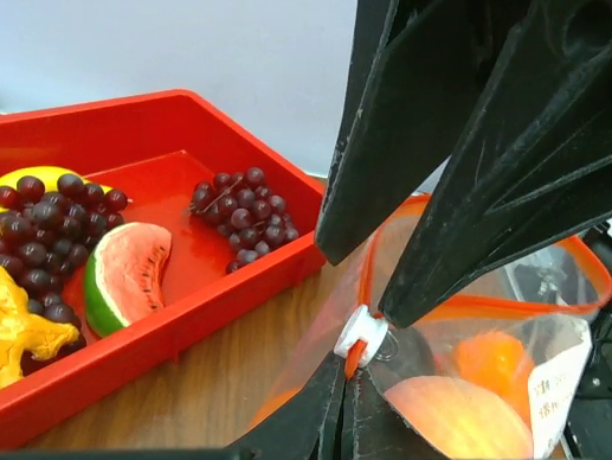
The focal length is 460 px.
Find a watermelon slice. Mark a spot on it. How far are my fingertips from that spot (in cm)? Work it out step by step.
Where the fingertips would meet: at (349, 362), depth ≈ 14.8 cm
Watermelon slice: at (126, 263), depth ≈ 40.0 cm
Ahead = object depth - fingertip depth = 40.0 - 14.8 = 25.2 cm
Right of the fingertips ≈ -20.9 cm
Down from the fingertips ≈ -4.4 cm
Distance = √(ahead² + right² + down²) = √(25.2² + (-20.9)² + (-4.4)²) = 33.0 cm
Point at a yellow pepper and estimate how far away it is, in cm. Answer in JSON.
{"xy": [18, 332], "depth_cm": 31.2}
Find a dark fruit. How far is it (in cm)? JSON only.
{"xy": [31, 187], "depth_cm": 38.5}
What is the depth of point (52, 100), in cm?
60.5
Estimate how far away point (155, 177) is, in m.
0.539
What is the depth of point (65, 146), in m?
0.473
